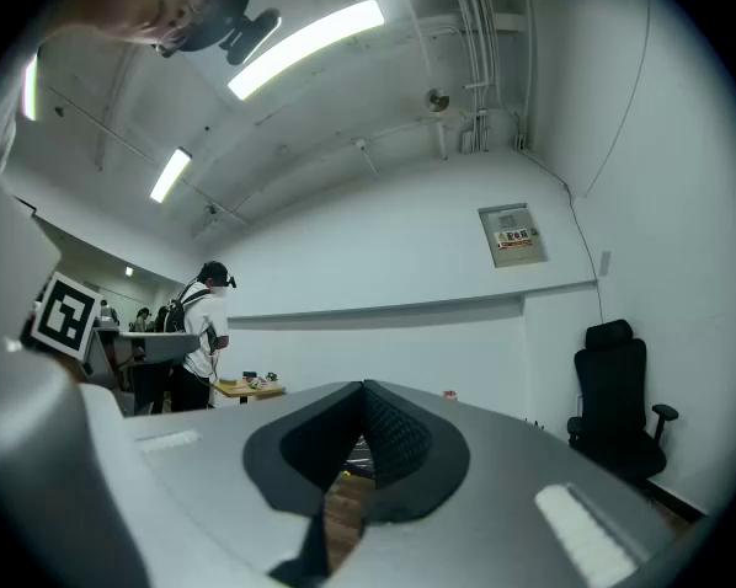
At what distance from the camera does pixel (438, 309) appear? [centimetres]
Roughly 140.8 cm from the viewpoint.
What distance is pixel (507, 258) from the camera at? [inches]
About 46.7 in from the camera.
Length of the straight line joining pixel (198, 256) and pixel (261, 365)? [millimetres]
Somewhere around 3313 mm.
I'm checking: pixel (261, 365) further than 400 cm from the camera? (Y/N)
N
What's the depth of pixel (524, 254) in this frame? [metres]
It's about 1.137 m away.
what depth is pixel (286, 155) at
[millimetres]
Roughly 1826 mm.
